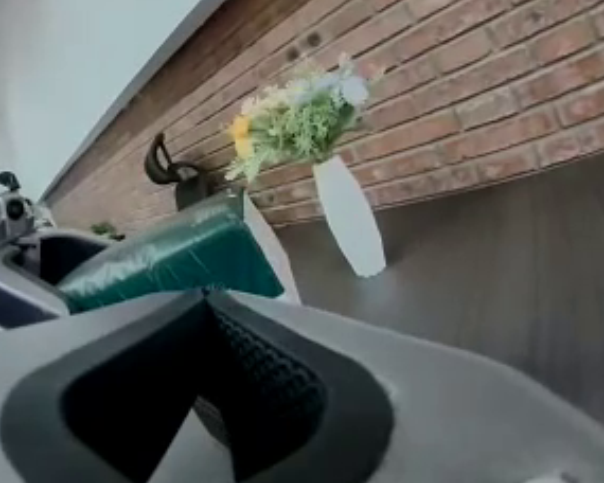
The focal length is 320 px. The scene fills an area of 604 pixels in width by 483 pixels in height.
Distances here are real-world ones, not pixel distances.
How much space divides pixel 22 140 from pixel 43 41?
1.964 metres

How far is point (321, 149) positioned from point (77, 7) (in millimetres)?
1384

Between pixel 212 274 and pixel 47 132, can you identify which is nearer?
pixel 212 274

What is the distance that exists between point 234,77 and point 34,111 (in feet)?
7.419

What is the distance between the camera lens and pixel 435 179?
73.3cm

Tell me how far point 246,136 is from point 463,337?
408 mm

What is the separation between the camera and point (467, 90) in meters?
0.592

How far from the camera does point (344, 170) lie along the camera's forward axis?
1.749ft

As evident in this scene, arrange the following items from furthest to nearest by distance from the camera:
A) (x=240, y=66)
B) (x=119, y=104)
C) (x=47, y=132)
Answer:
(x=47, y=132), (x=119, y=104), (x=240, y=66)

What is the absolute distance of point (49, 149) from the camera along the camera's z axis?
1990mm

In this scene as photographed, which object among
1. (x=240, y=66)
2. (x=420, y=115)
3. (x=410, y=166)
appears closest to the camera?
(x=420, y=115)

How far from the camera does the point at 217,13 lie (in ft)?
2.501

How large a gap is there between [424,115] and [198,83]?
2.417 feet

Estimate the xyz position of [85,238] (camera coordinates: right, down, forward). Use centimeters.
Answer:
(-18.9, 0.7, 24.8)

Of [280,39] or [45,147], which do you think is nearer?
[280,39]

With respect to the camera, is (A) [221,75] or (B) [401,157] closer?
(B) [401,157]

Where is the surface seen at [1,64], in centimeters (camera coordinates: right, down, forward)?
(-337.8, -183.3, 217.7)

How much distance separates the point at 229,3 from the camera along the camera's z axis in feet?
2.369

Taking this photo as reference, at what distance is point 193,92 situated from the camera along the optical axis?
38.96 inches

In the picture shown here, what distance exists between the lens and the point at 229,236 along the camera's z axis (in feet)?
0.542

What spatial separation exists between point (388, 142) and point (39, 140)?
289.7cm

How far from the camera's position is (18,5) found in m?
1.284

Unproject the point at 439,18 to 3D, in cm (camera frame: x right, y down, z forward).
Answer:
(30.0, -40.8, 53.4)
